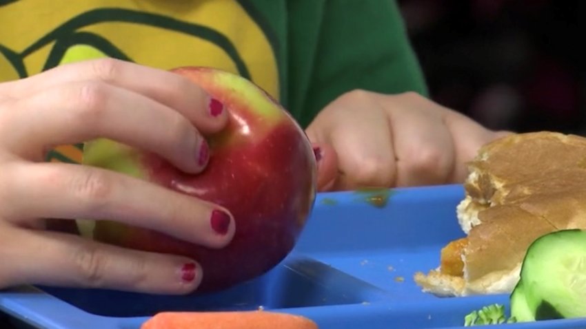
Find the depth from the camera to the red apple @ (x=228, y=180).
approx. 48.5 centimeters

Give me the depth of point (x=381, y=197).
approx. 62.6 centimeters

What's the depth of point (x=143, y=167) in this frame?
approx. 48.6 centimeters

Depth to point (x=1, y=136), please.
approx. 48.6 centimeters

